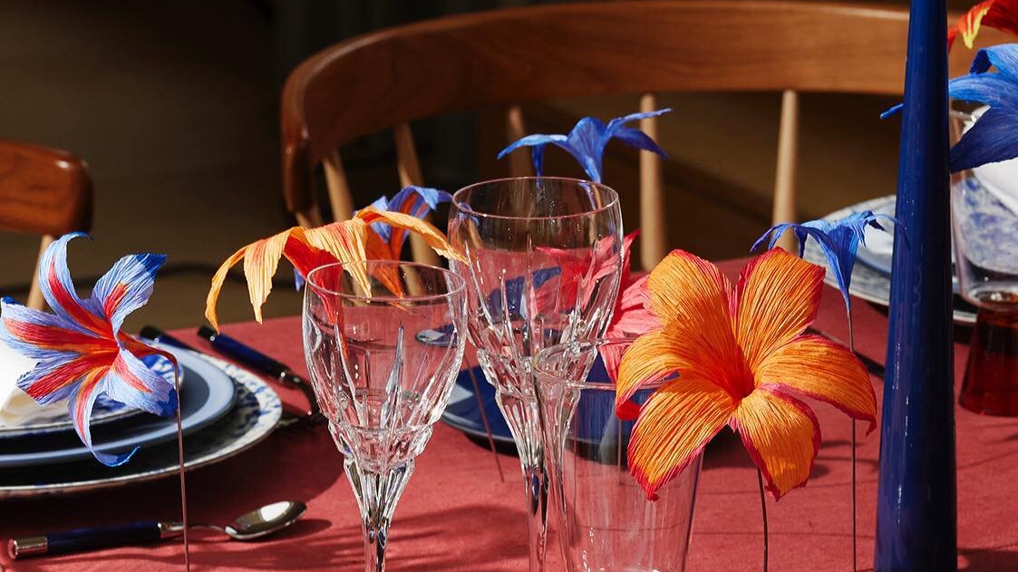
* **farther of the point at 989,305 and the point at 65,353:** The point at 989,305.
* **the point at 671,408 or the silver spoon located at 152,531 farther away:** The silver spoon located at 152,531.
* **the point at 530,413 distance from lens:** 5 feet.
